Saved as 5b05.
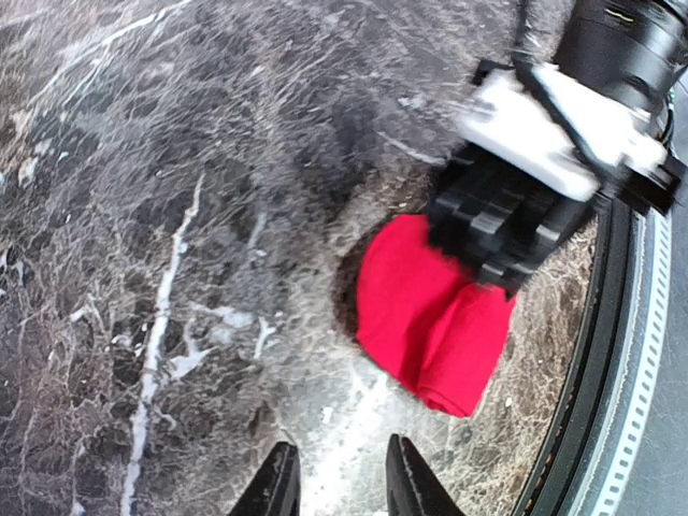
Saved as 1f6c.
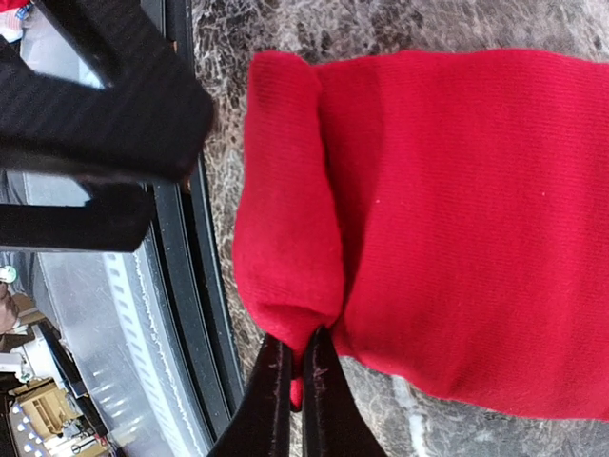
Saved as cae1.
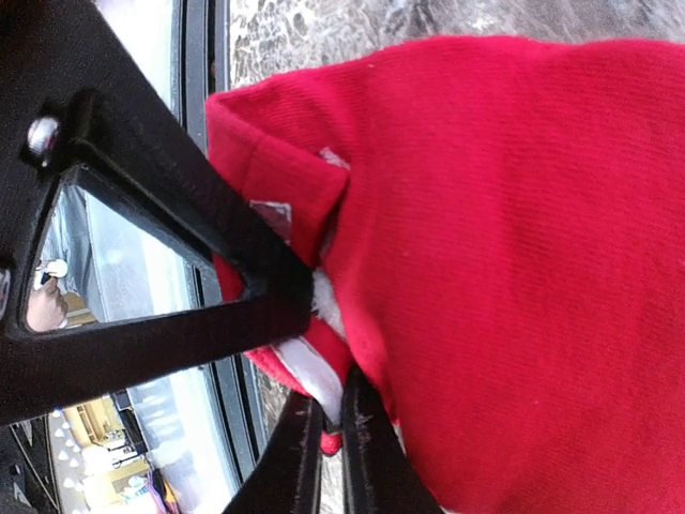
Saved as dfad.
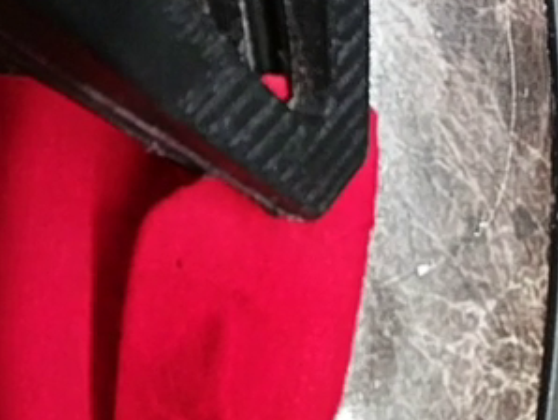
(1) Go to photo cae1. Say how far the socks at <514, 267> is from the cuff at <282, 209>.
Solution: ~45 millimetres
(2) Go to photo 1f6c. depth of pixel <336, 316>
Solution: ~80 millimetres
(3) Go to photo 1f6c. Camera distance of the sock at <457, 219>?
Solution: ~59 millimetres
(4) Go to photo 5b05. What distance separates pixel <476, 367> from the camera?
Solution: ~153 millimetres
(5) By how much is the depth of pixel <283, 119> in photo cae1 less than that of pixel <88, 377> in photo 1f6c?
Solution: 338 millimetres
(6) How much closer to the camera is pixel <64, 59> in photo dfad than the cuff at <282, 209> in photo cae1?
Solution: 21 millimetres
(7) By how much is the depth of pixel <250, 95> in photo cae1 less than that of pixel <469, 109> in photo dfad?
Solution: 42 millimetres
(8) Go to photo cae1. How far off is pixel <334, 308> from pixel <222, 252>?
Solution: ~27 millimetres
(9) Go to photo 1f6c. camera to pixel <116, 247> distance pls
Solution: ~66 millimetres
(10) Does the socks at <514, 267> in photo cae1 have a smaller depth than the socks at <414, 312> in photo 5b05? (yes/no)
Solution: Yes
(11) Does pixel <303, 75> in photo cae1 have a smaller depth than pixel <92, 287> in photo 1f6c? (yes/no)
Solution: Yes
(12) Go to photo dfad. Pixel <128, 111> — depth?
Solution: ~64 millimetres
